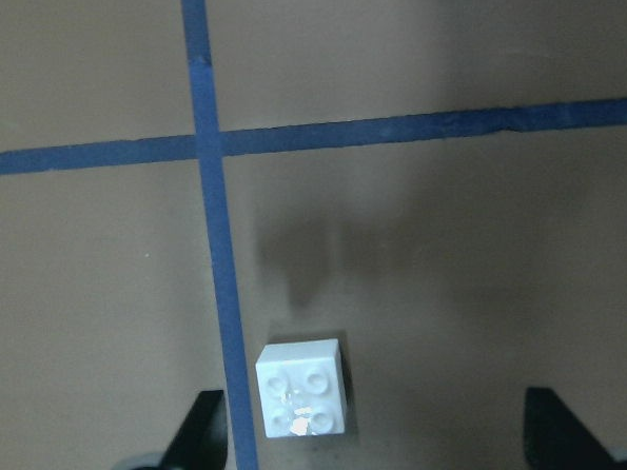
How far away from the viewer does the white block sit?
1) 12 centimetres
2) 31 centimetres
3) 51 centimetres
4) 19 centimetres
4

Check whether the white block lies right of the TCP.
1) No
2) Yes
1

